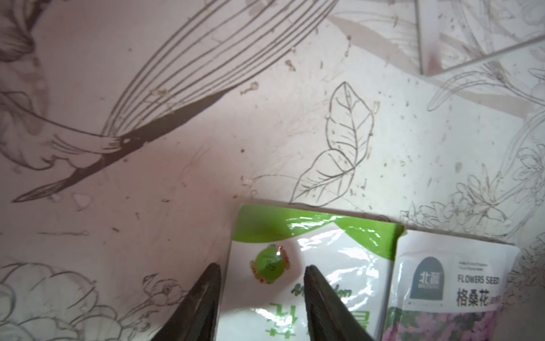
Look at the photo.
planar end effector move to the green-and-white seed bag located at column 312, row 254 ... 1.0 in to the right, 0.1 in up
the green-and-white seed bag located at column 312, row 254 approach depth from the jaw tips ... 0.4 in
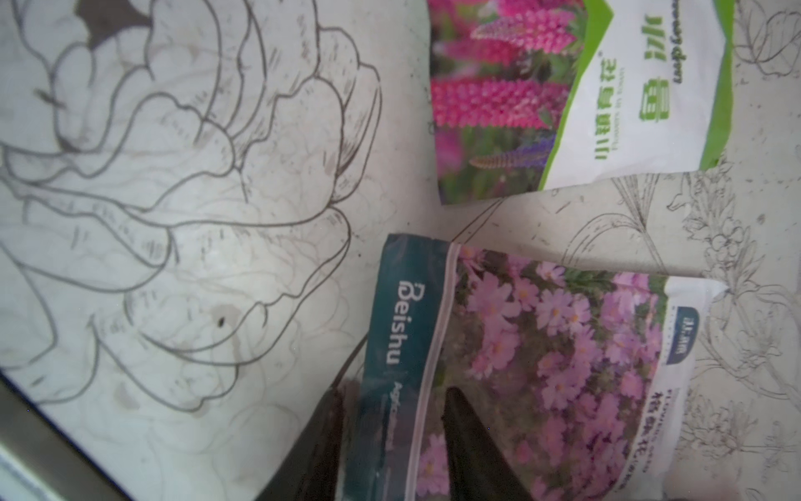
the similar purple-flower bag located at column 541, row 368 approach depth from the jaw tips ... 0.6 in
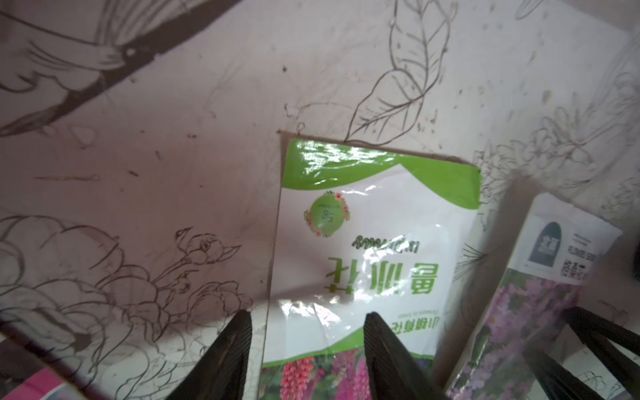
the green-and-white bag located at column 374, row 242 approach depth from the jaw tips ... 1.0 in
